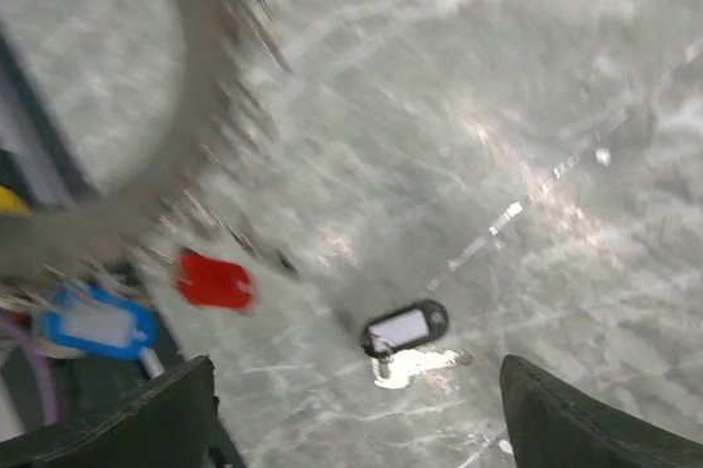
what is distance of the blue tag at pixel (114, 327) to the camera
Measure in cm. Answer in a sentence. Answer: In this image, the depth of the blue tag at pixel (114, 327) is roughly 35.3 centimetres.
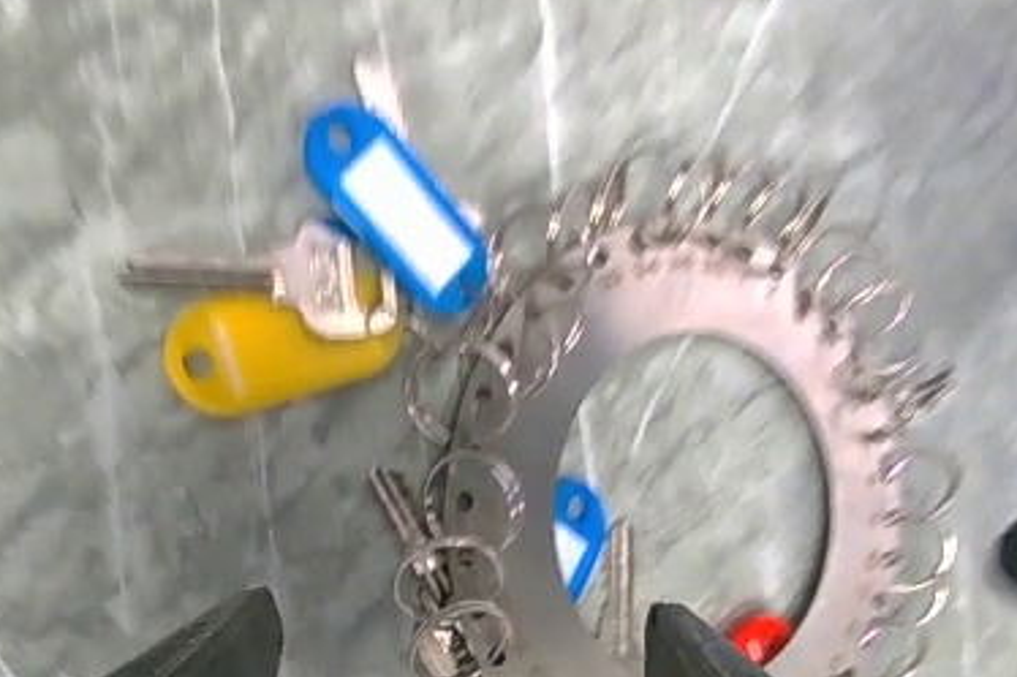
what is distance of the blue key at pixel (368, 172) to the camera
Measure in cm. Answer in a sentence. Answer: In this image, the depth of the blue key at pixel (368, 172) is roughly 21.2 centimetres.
